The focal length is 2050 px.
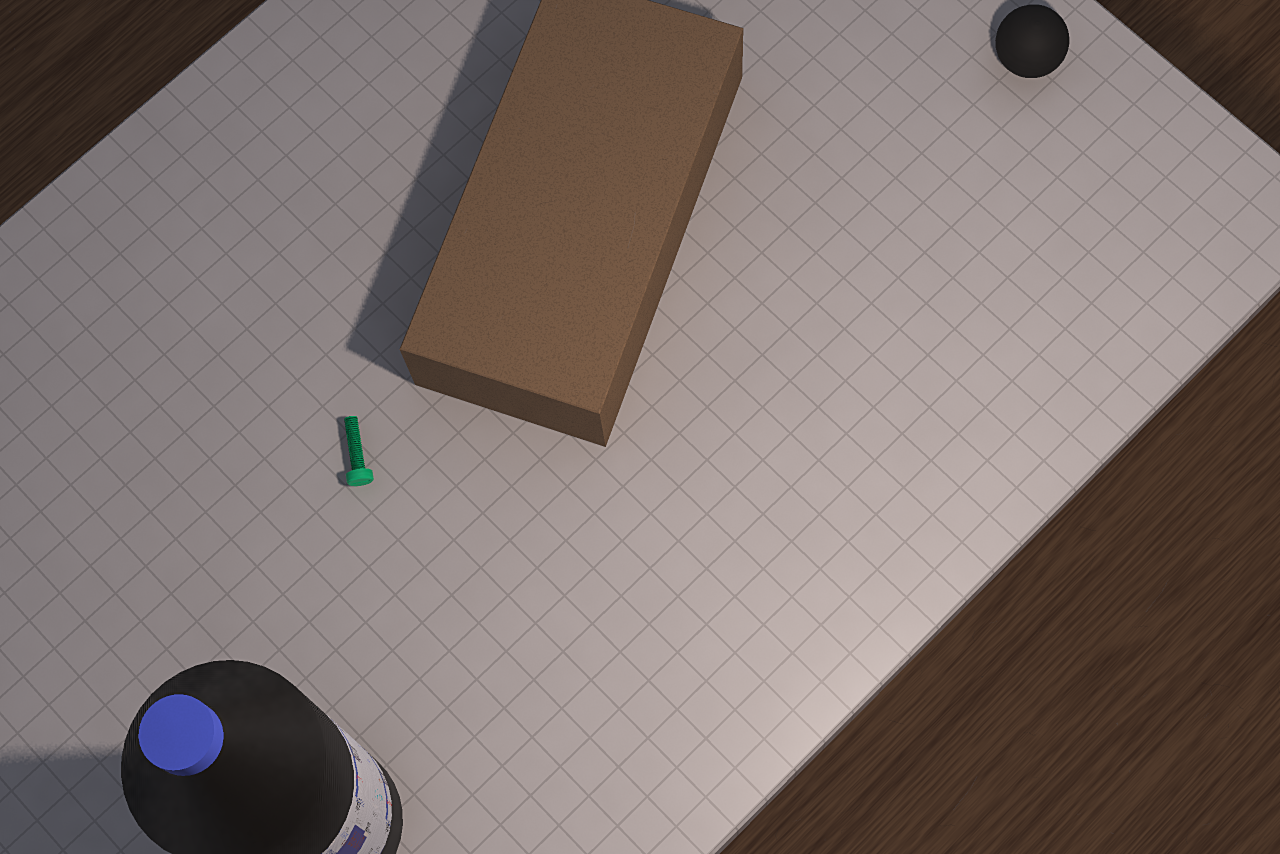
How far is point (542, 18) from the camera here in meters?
1.176

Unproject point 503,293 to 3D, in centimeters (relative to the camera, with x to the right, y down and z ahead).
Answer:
(-7.5, -7.3, 112.7)

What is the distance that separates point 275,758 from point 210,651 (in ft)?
0.964

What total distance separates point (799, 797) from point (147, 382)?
868 mm

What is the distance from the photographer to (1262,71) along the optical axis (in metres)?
2.047

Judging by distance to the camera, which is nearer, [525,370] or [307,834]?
[307,834]

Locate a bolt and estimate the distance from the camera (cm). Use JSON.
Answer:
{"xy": [356, 455], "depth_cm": 115.6}

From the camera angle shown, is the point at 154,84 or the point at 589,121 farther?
the point at 154,84

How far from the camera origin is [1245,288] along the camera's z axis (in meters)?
1.179

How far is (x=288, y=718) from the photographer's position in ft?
2.861

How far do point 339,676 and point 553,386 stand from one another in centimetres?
20.0

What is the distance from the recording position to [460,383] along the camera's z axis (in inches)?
44.99

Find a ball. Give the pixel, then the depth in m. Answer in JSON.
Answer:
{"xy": [1032, 41], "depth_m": 1.186}

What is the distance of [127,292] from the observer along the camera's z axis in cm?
120.3

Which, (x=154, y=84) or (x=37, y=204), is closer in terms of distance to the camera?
(x=37, y=204)

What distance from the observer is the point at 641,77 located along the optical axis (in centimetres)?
116.3

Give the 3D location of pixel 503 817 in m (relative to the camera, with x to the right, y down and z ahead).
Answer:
(-0.073, 0.210, 1.104)

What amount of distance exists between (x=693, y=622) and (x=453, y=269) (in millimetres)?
235

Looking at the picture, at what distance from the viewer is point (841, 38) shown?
4.054 ft
